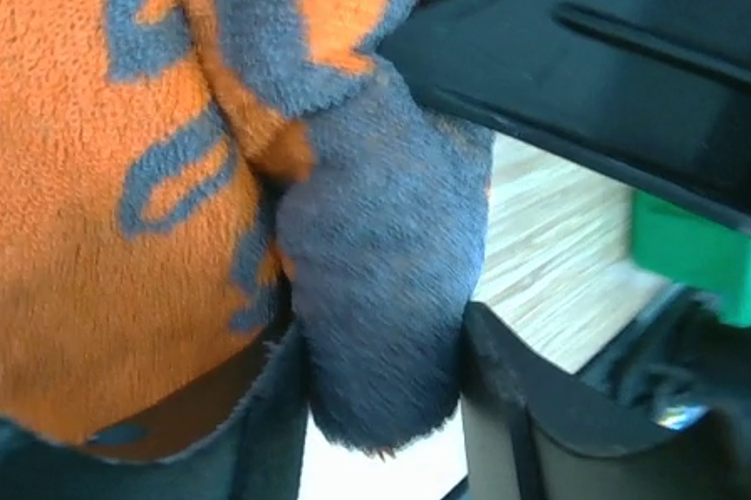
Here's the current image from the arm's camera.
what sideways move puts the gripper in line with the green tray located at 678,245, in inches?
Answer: 5.2 in to the right
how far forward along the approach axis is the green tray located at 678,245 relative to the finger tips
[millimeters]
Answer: 111 mm
